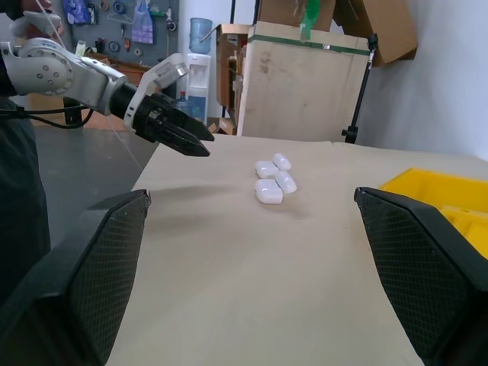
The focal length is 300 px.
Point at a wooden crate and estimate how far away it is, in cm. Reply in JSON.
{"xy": [306, 84], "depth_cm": 99.2}
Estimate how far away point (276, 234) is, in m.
0.348
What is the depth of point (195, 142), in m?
0.375
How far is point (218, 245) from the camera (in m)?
0.313
